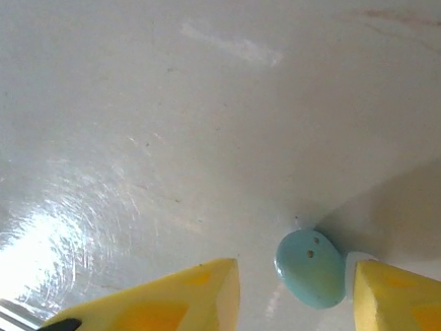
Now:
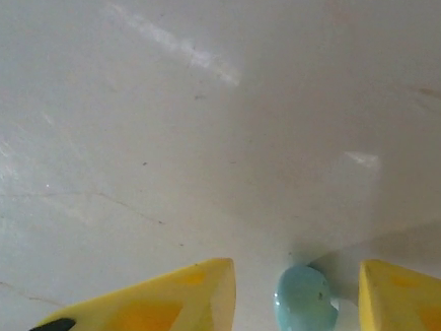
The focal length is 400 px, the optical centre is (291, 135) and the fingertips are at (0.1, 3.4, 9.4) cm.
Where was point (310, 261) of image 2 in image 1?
[315, 223]
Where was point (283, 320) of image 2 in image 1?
[290, 286]
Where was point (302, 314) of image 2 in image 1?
[307, 281]
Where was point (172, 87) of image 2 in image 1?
[148, 65]
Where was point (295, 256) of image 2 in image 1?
[300, 218]
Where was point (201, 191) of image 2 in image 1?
[200, 164]
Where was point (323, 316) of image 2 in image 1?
[330, 280]
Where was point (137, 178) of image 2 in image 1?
[145, 159]
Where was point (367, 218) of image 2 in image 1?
[358, 167]
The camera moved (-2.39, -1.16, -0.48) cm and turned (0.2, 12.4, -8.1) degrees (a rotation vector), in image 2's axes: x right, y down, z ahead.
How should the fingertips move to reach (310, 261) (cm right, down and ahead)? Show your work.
In image 1: (315, 223)
Lens distortion: small
Without the rotation = (315, 223) rotated by (-0.2, -12.4, 8.1) degrees = (215, 222)
Parallax in x = 215 - 310 = -95 px
Pixels from centre = 215 - 291 = -76 px
Depth = (focal length × move right - pixels from centre × move ahead) / parallax = (400 × (-2.39) - (-76) × (-0.48)) / (-95) = (-956 - 36.48) / (-95) = -992.48 / (-95) = 10.4 cm
Right of the camera = (x - centre x) × depth / focal length = (310 - 291) × 10.4 / 400 = 0.5 cm
Down from the camera = (y - centre y) × depth / focal length = (261 - 135) × 10.4 / 400 = 3.3 cm
Offset = (right, down, depth) - fingertips = (0.5, 3.3, 10.4) - (0.1, 3.4, 9.4) = (0.4, -0.1, 1.0) cm
Is that point where the fingertips would close? maybe
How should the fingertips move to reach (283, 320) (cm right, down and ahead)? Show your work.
In image 1: (290, 286)
Lens distortion: small
Without the rotation = (290, 286) rotated by (-0.2, -12.4, 8.1) degrees = (180, 284)
Parallax in x = 180 - 283 = -103 px
Pixels from centre = 180 - 291 = -111 px
Depth = (focal length × move right - pixels from centre × move ahead) / parallax = (400 × (-2.39) - (-111) × (-0.48)) / (-103) = (-956 - 53.28) / (-103) = -1009.28 / (-103) = 9.8 cm
Right of the camera = (x - centre x) × depth / focal length = (283 - 291) × 9.8 / 400 = -0.2 cm
Down from the camera = (y - centre y) × depth / focal length = (320 - 135) × 9.8 / 400 = 4.5 cm
Offset = (right, down, depth) - fingertips = (-0.2, 4.5, 9.8) - (0.1, 3.4, 9.4) = (-0.3, 1.1, 0.4) cm
Is that point where the fingertips would close? maybe
